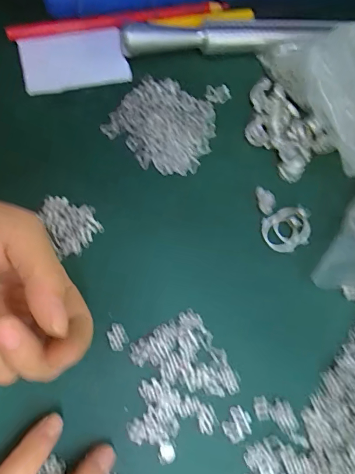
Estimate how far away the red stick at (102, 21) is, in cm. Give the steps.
Opposite edges: (6, 34), (225, 4)
Physical span ≈ 16.4 cm
Span in pixels = √((225 - 6)² + (34 - 4)²) = 221 px
Focal length ≈ 400 px
Depth = focal length · physical span / span in pixels = 400 · 16.4 / 221 = 29.7 cm
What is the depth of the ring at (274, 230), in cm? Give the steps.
Opposite edges: (260, 229), (311, 229)
Physical span ≈ 3.5 cm
Span in pixels = 311 - 260 = 51 px
Depth = focal length · physical span / span in pixels = 400 · 3.5 / 51 = 27.5 cm
